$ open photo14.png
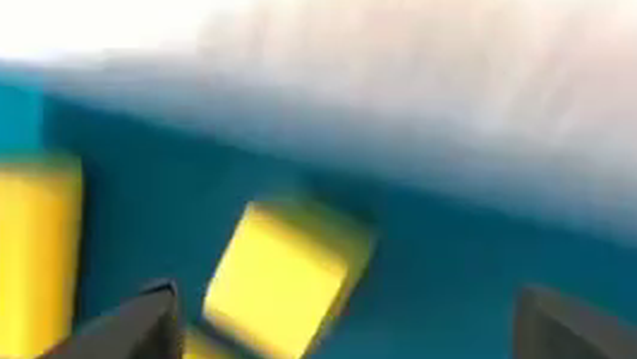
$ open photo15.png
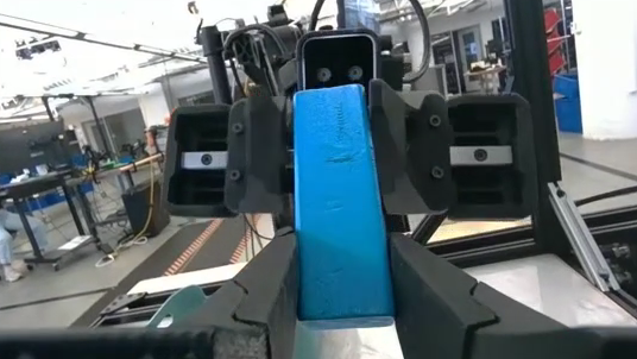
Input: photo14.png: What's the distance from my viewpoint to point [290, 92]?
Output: 232 mm
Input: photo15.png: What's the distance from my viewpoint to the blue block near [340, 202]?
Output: 121 mm
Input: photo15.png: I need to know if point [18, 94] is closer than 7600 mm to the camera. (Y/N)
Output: Y
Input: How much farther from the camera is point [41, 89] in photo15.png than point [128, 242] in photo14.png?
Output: 4538 mm
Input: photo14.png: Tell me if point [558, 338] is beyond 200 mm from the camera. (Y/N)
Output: N
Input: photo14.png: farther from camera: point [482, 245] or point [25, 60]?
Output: Point [25, 60]
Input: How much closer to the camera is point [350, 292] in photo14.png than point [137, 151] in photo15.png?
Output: 4823 mm
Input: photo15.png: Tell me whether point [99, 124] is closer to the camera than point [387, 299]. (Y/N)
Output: N
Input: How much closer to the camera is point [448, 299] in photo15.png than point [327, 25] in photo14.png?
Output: 156 mm
